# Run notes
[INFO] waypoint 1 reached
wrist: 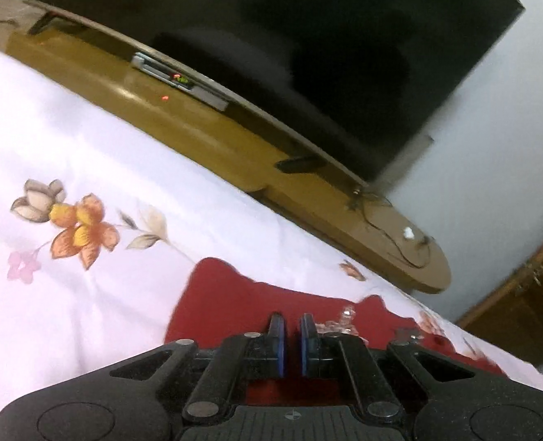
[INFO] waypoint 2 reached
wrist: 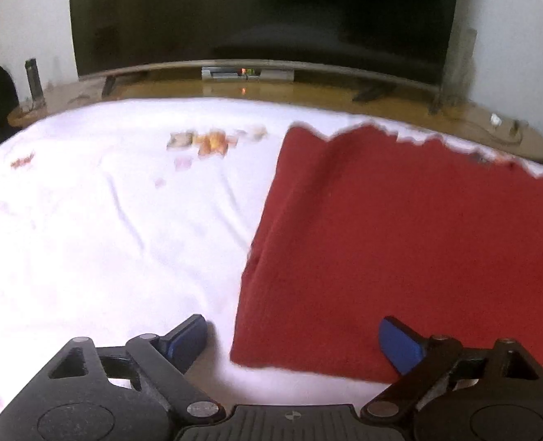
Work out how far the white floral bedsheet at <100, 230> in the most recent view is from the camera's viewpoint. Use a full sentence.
In camera coordinates, the white floral bedsheet at <100, 230> in the most recent view has a depth of 19.1 cm.
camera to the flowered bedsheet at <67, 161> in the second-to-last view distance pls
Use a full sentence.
The flowered bedsheet at <67, 161> in the second-to-last view lies at roughly 17.4 cm from the camera.
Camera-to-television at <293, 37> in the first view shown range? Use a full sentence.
The z-distance from the camera to the television at <293, 37> in the first view shown is 55.3 cm.
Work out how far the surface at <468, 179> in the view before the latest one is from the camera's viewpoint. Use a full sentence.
The surface at <468, 179> in the view before the latest one lies at roughly 91.4 cm from the camera.
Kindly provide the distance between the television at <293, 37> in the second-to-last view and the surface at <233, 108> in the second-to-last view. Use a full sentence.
The surface at <233, 108> in the second-to-last view lies at a distance from the television at <293, 37> in the second-to-last view of about 20.6 cm.
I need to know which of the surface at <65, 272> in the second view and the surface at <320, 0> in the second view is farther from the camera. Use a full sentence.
Between the surface at <65, 272> in the second view and the surface at <320, 0> in the second view, the greater distance from the camera belongs to the surface at <320, 0> in the second view.
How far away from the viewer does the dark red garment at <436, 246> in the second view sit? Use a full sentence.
The dark red garment at <436, 246> in the second view appears at a camera distance of 17.3 cm.
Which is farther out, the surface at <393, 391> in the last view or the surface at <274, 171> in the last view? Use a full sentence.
Between the surface at <393, 391> in the last view and the surface at <274, 171> in the last view, the object deeper in the scene is the surface at <274, 171> in the last view.
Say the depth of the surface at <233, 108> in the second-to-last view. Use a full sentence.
Measured from the camera, the surface at <233, 108> in the second-to-last view is 65.8 cm away.
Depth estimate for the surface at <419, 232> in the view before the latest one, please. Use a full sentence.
The surface at <419, 232> in the view before the latest one lies at roughly 94.6 cm from the camera.
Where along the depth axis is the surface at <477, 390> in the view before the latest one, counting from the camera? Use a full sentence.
The depth at the surface at <477, 390> in the view before the latest one is 5.4 cm.
